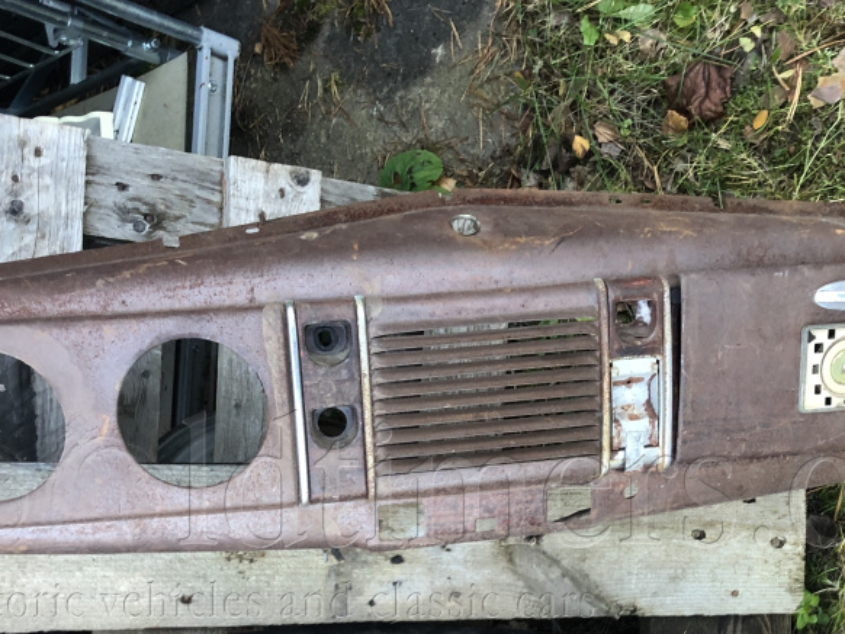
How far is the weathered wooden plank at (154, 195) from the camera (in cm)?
243.9
